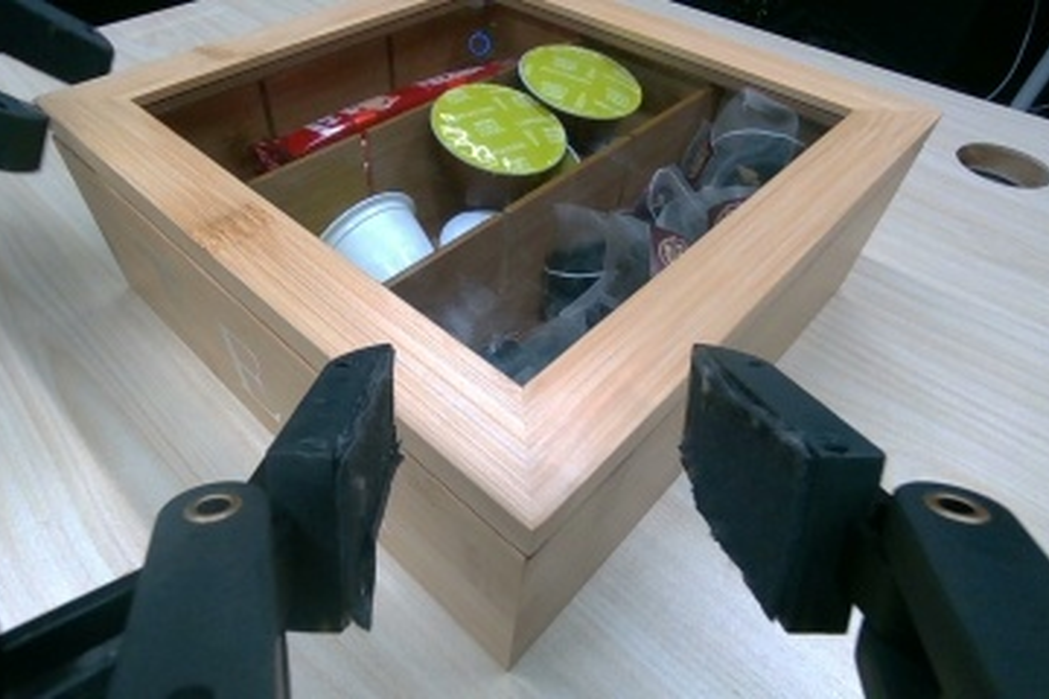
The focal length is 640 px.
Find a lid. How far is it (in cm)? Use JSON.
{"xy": [496, 129], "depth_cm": 24.2}
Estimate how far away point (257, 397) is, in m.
0.21
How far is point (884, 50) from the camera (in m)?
1.66
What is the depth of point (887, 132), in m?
0.22
